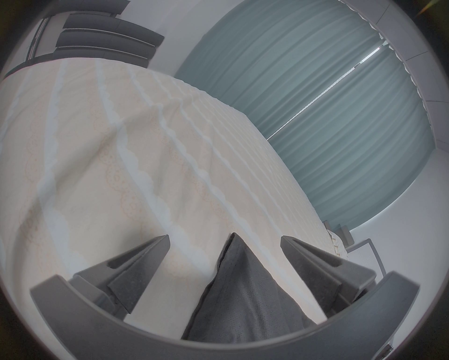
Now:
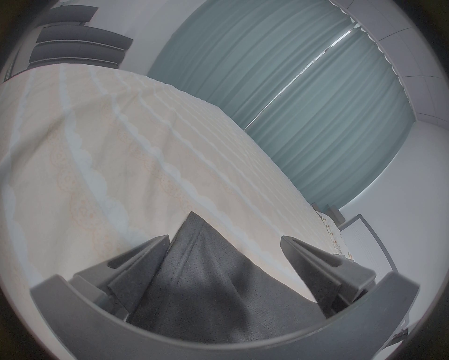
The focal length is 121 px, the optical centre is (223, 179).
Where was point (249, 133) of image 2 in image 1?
[272, 143]
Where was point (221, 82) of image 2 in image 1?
[249, 90]
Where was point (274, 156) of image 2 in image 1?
[293, 169]
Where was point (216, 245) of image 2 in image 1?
[250, 261]
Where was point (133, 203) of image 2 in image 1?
[193, 227]
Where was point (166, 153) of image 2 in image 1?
[212, 175]
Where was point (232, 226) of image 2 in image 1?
[261, 245]
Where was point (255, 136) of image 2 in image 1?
[276, 146]
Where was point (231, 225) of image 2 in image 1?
[261, 244]
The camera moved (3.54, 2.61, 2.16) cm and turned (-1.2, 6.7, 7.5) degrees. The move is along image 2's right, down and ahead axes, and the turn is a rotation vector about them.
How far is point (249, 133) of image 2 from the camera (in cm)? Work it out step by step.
Same point in image 1: (272, 143)
Lens distortion: small
With the camera's turn undone = (272, 143) rotated by (1.2, -6.7, -7.5) degrees = (251, 137)
Disparity in y = 137 − 133 = 4 px, too small to triangulate
Depth ≈ 123.1 cm
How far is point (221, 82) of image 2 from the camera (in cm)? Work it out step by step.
Same point in image 1: (249, 90)
Lens distortion: too large to triangulate
Depth ≈ 108.4 cm
